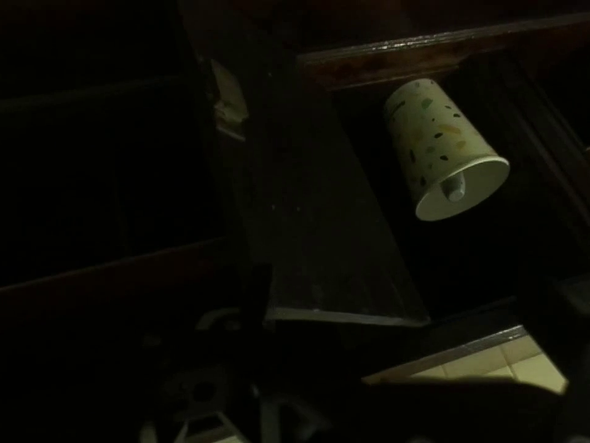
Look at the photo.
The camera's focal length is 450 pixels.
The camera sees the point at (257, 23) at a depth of 32.4 cm.
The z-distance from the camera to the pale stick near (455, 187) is 35.4 cm.
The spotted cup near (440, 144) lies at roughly 37.0 cm from the camera.
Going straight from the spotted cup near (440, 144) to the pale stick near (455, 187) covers 4.1 cm.
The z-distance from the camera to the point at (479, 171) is 35.8 cm.
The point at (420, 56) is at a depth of 39.4 cm.
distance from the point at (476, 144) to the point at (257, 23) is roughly 19.3 cm
